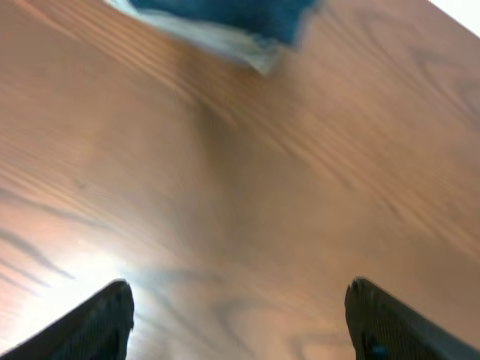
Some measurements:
Depth-wise, along the approach, the navy fabric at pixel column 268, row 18 lies in front of the fingers by 13.9 inches.
Depth aside, aligning with the navy fabric needs a move of 1.3 inches to the right and 3.0 inches up.
